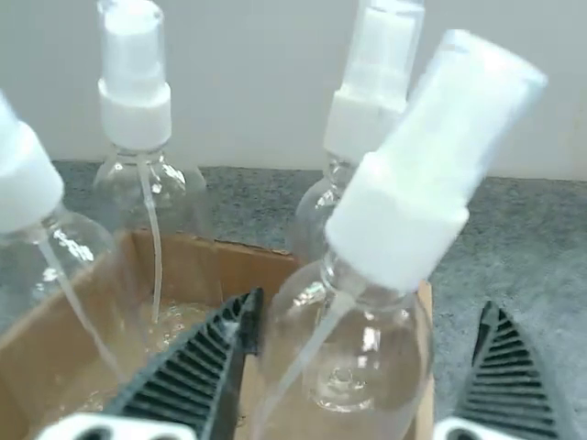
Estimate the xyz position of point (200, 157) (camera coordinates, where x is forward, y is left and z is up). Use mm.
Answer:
(361, 90, 55)

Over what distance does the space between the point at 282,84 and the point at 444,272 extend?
0.615 ft

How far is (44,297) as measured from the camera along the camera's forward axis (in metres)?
0.11

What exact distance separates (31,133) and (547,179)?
0.38 m

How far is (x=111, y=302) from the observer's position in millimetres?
128

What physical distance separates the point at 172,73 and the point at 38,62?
0.351 ft

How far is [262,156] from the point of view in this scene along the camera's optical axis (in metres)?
0.36

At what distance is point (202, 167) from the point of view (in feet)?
1.17

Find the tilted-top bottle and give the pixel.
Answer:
(348, 376)

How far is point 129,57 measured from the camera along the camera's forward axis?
0.388 feet

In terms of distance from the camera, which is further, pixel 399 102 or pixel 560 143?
pixel 560 143

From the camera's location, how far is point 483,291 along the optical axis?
234 millimetres

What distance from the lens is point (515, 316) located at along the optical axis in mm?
218

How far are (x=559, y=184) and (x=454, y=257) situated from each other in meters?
0.15

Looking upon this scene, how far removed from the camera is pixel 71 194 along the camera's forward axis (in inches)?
12.39

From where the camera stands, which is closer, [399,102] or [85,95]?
[399,102]

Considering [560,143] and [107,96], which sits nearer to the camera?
[107,96]

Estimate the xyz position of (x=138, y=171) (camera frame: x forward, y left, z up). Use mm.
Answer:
(145, 58, 17)
